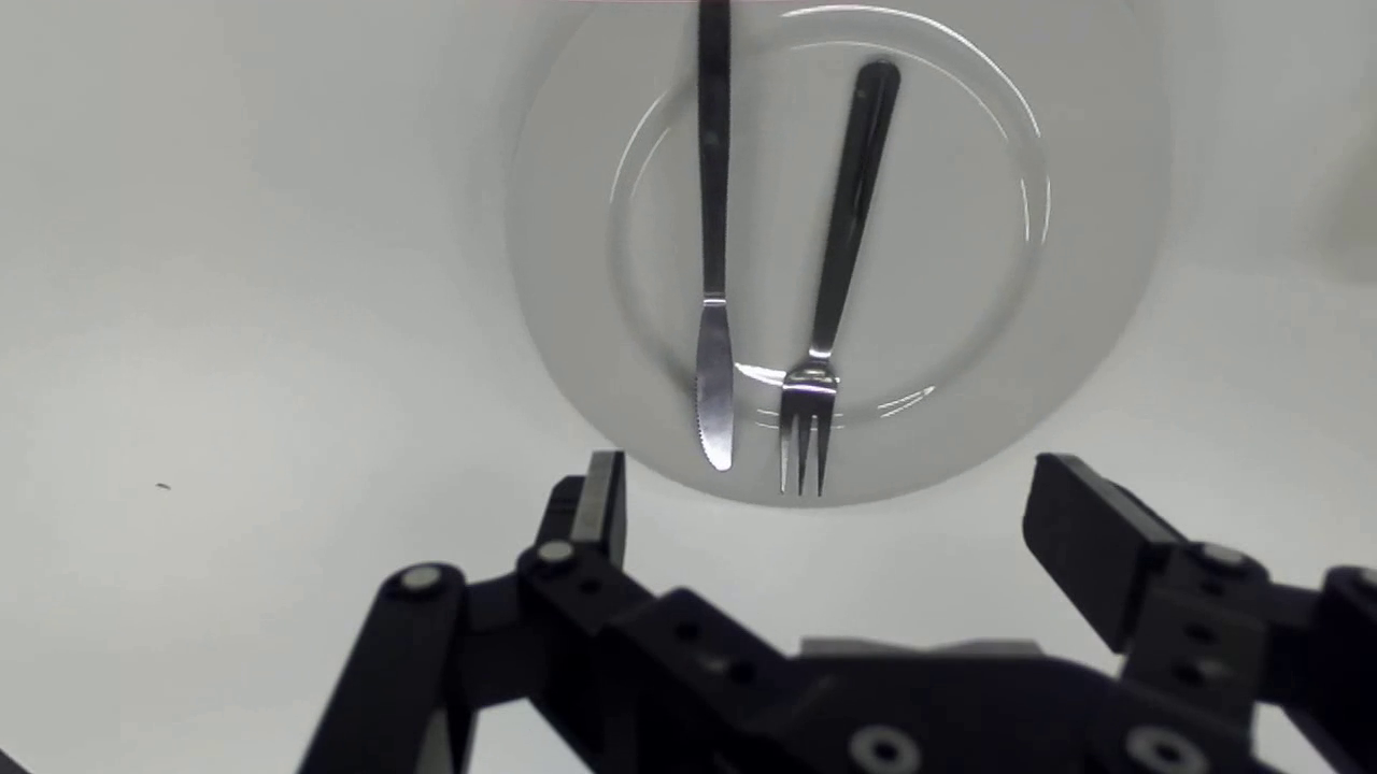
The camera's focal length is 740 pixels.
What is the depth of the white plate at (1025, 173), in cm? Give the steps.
Real size: about 25.7 cm
Edge pixels: (510, 257), (1157, 249)
Apparent size = sqrt((1157 - 510)^2 + (257 - 249)^2) = 647 px
Distance = focal length * real size / apparent size = 740 * 25.7 / 647 = 29.4 cm
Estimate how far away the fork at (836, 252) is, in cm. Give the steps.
Real size: about 18.1 cm
Edge pixels: (797, 465), (873, 61)
Apparent size = sqrt((873 - 797)^2 + (465 - 61)^2) = 411 px
Distance = focal length * real size / apparent size = 740 * 18.1 / 411 = 32.6 cm
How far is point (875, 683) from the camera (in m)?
0.08
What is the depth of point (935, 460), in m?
0.35
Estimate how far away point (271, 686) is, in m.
0.50
